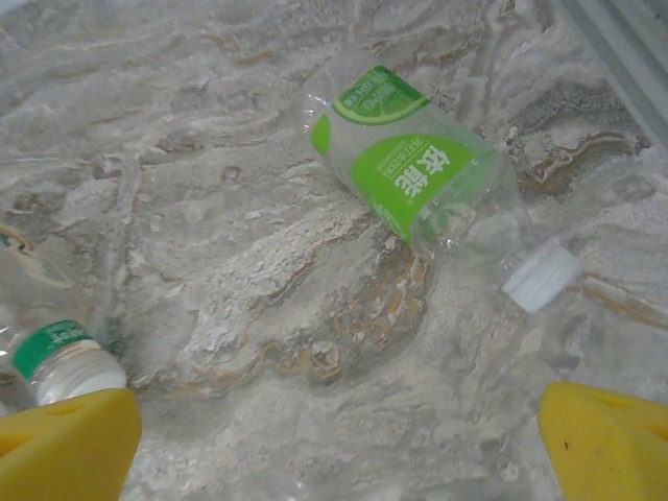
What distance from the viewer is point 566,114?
9.18 inches

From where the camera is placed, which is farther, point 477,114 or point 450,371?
point 477,114

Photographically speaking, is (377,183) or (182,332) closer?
(377,183)

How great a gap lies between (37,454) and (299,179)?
0.708 ft

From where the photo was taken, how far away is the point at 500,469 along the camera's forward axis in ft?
0.648

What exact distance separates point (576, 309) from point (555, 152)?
8.8 centimetres

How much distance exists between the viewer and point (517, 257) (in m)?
0.185

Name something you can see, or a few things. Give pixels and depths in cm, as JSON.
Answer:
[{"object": "bright green label", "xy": [407, 167], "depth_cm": 18.6}]

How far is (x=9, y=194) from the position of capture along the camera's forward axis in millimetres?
322

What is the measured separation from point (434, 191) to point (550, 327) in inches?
3.82

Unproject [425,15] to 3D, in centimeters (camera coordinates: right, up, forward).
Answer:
(6.1, 15.9, 27.2)

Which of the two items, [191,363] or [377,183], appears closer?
[377,183]

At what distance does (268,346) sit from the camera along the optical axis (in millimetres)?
241

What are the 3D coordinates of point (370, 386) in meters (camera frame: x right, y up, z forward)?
(0.019, -0.074, 0.221)

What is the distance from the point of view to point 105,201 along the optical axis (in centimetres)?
29.7

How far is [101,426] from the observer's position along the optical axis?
0.264ft

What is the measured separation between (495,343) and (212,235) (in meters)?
0.183

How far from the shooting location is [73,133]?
0.322 m
